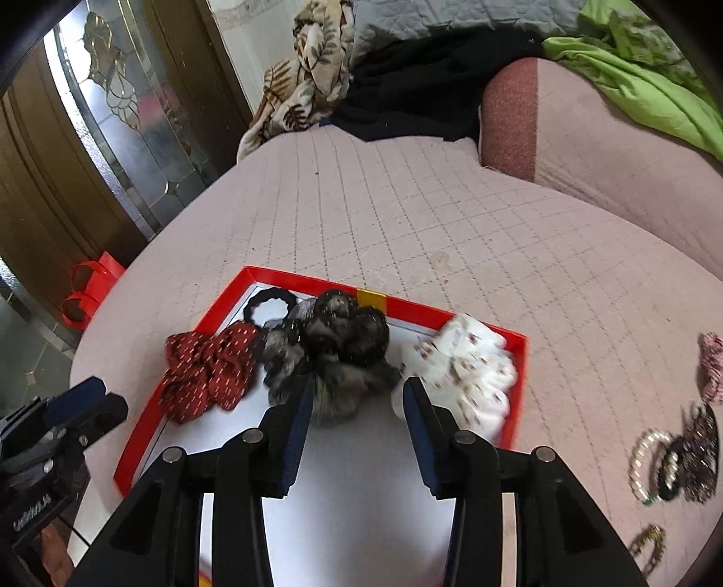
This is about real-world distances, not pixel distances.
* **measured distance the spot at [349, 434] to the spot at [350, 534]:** 7.1cm.
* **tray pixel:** [136, 434]
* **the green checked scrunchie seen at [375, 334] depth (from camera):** No green checked scrunchie in this image.
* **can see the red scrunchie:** Yes.
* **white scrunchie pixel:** [470, 375]
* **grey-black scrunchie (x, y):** [335, 361]
